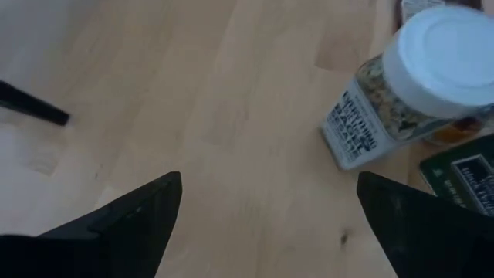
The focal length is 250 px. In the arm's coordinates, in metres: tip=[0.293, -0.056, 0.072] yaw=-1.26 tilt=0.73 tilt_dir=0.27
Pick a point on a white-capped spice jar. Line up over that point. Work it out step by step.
White-capped spice jar: pixel (413, 83)
Spot straight below the gripper: (259, 206)
Gap right in the image ≈ 0.050 m
Gap up in the image ≈ 0.030 m
Image right, in the arm's axes = (cos(yaw), sin(yaw)) = (cos(-1.26), sin(-1.26)) = (0.306, -0.952)
Image up, in the arm's axes = (-sin(yaw), cos(yaw)) = (0.952, 0.306)
Move = gap right × image right + gap up × image up = 0.050 × (0.306, -0.952) + 0.030 × (0.952, 0.306) = (0.044, -0.038) m
Target = tip + move = (0.293, -0.056) + (0.044, -0.038) = (0.337, -0.094) m
Length of the move = √(0.044² + (-0.038)²) = 0.058 m
Already lined up (within 0.02 m)? 0.058 ≥ 0.02, so no
